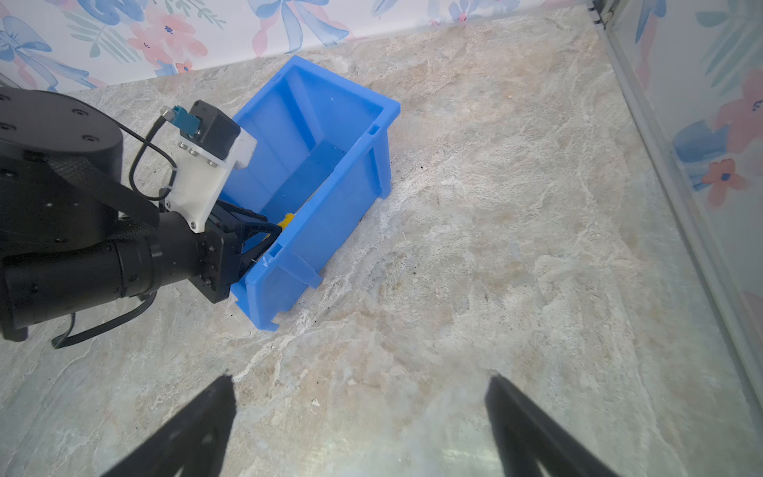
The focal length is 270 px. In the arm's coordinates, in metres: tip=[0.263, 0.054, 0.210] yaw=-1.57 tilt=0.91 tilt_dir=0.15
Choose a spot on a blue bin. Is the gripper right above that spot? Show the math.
Blue bin: at (316, 120)
Going straight down, the gripper lands at: (396, 374)
Gap right in the picture ~ -0.091 m
Gap up in the picture ~ 0.298 m
Picture right, in the arm's axes = (cos(yaw), sin(yaw)) = (cos(-1.57), sin(-1.57)) = (0.001, -1.000)
Picture up, in the arm's axes = (-sin(yaw), cos(yaw)) = (1.000, 0.001)
Move = gap right * picture right + gap up * picture up = -0.091 * (0.001, -1.000) + 0.298 * (1.000, 0.001) = (0.298, 0.091) m
New position = tip + move = (0.263, 0.054) + (0.298, 0.091) = (0.561, 0.145) m
Distance to move = sqrt(0.298**2 + 0.091**2) = 0.312 m
Lined up (within 0.02 m)? 0.312 >= 0.02, so no
